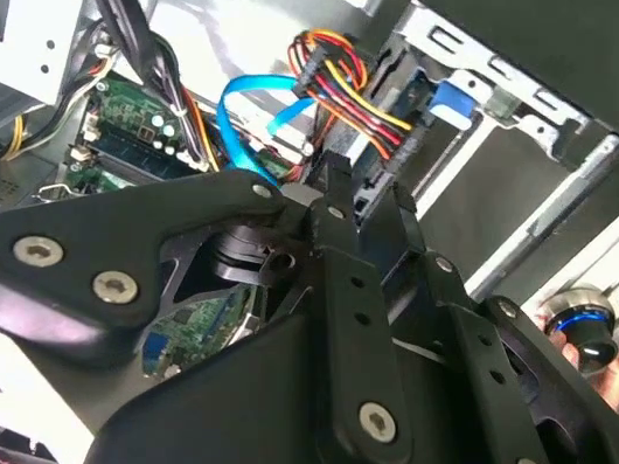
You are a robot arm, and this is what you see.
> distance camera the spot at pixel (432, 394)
3.2 inches
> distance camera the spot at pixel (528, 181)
9.0 inches
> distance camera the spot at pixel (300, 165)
11.5 inches
